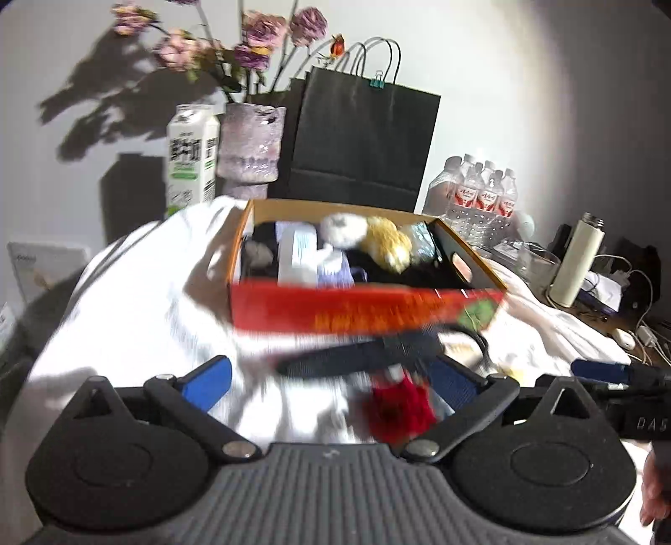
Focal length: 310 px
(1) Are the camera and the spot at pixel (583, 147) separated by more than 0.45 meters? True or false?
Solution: true
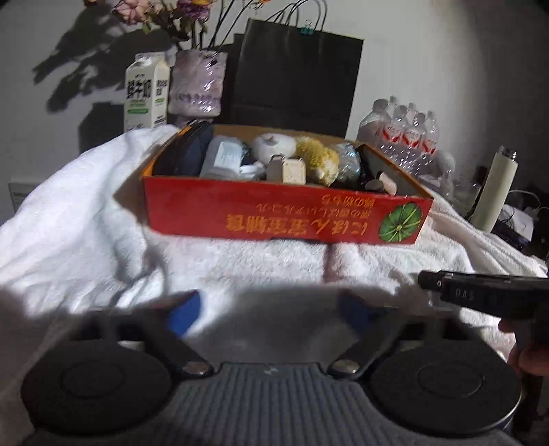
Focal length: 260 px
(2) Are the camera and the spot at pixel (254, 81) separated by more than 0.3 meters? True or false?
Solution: true
